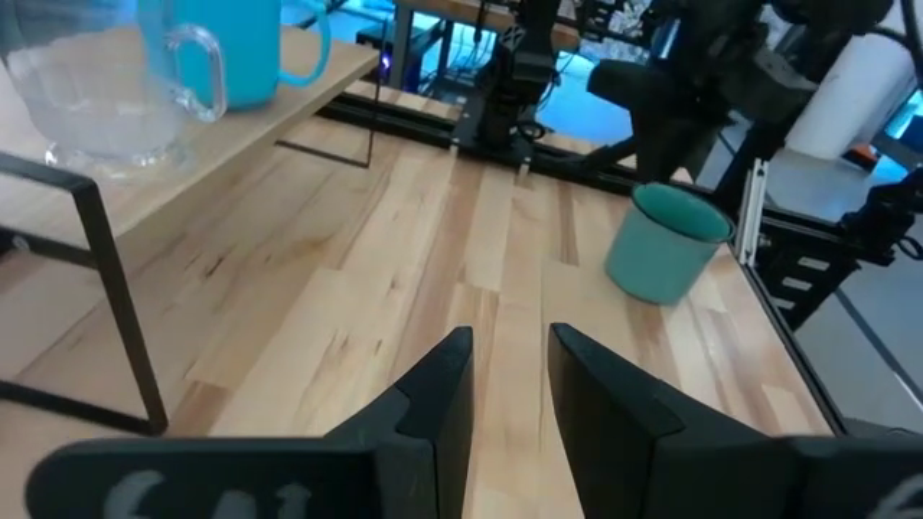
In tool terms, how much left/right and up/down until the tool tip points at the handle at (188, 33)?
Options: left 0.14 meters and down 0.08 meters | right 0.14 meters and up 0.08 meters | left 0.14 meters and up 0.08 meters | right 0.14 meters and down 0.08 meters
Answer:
left 0.14 meters and up 0.08 meters
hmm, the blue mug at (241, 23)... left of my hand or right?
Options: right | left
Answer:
left
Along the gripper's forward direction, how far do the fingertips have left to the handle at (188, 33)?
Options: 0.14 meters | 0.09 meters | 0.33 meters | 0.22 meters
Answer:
0.14 meters
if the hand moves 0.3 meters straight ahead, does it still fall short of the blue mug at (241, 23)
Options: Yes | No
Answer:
No
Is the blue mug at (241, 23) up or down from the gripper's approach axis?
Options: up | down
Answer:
up
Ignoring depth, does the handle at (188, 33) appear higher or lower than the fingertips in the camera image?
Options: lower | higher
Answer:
higher
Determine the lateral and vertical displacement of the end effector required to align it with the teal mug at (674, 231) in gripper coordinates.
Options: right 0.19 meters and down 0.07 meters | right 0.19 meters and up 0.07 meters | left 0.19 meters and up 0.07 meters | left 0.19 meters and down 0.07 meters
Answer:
right 0.19 meters and down 0.07 meters
